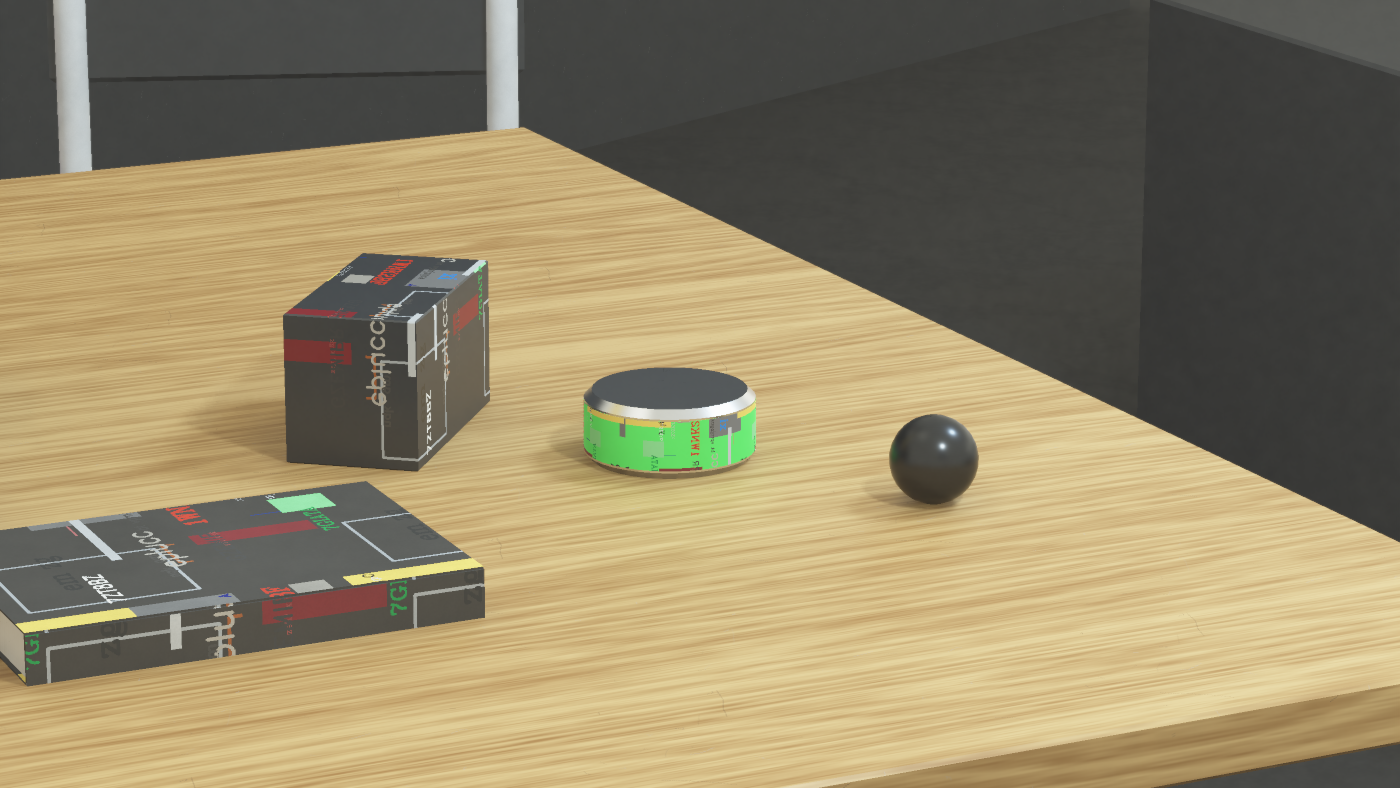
Need depth of the can located at 669,422 from the camera.
A: 2.03 m B: 0.97 m
Answer: A
Need depth of the box located at 386,361 from the camera.
A: 2.04 m B: 3.27 m
Answer: A
Need depth of the book located at 223,581 from the camera.
A: 1.04 m B: 1.82 m
Answer: B
Need depth of the ball located at 933,459 from the camera.
A: 0.41 m B: 0.90 m C: 0.19 m D: 1.98 m
Answer: D
Need depth of the spot at 1047,284 from the camera.
A: 2.66 m B: 5.23 m
Answer: B
Need depth of the spot at 471,570 from the camera.
A: 0.74 m B: 1.16 m C: 2.89 m D: 1.83 m
Answer: D
